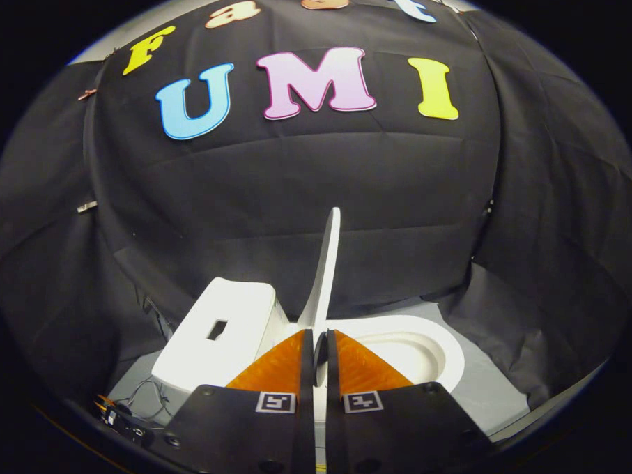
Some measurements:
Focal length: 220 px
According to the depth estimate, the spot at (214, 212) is 0.834 meters from the camera.
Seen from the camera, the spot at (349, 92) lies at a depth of 0.590 meters.
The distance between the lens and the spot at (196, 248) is 0.922 meters.
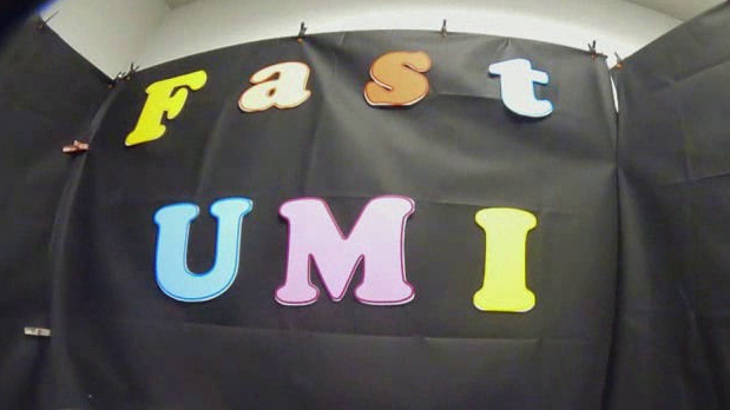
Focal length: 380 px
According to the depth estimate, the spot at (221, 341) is 0.953 meters from the camera.
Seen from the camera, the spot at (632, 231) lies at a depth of 0.865 meters.
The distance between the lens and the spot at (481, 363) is 0.841 meters.
